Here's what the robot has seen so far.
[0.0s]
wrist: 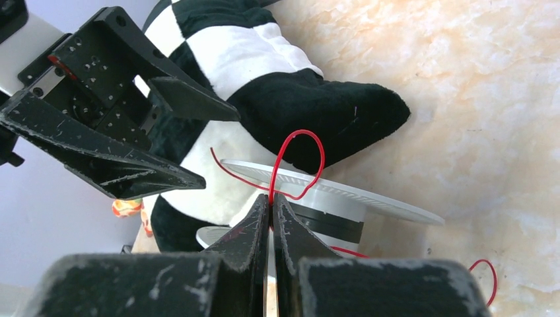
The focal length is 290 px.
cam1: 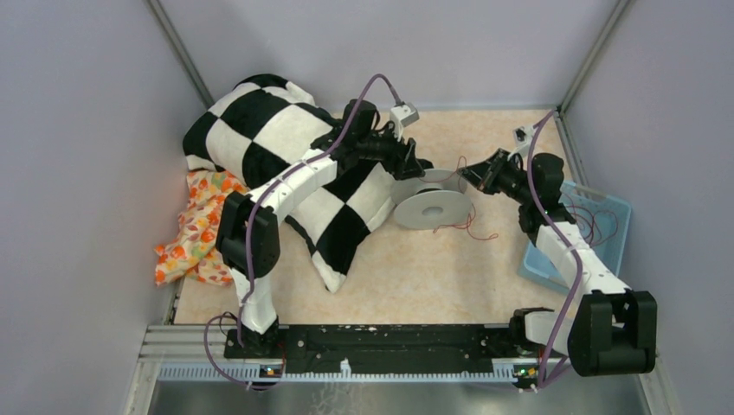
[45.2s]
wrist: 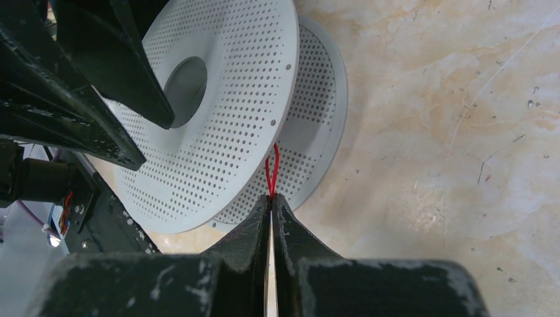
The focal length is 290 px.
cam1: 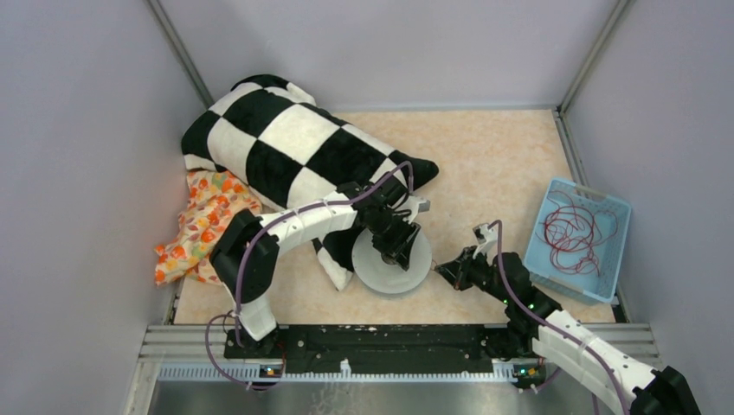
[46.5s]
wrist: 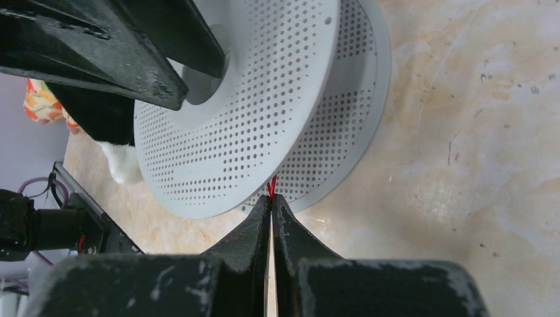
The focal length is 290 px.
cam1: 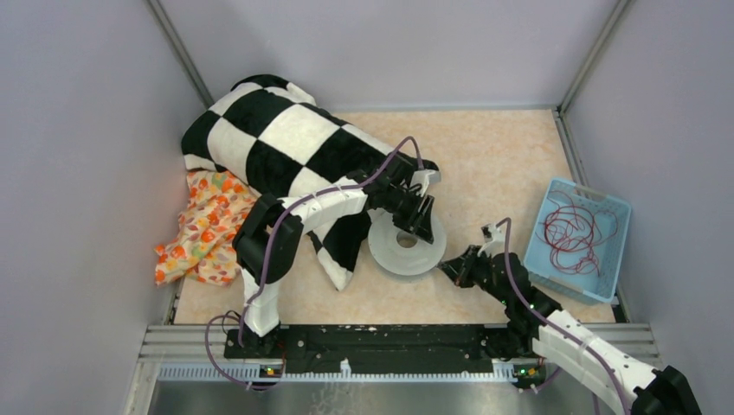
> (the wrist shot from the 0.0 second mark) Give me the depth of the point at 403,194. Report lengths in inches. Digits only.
12.4
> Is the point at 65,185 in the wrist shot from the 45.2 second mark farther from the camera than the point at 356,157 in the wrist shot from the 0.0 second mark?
Yes.
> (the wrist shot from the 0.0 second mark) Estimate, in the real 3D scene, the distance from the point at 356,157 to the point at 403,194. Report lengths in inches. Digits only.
3.1
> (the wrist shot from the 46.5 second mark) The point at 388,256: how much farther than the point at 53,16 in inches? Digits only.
2.2
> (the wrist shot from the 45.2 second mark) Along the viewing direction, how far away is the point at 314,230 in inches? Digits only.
7.7
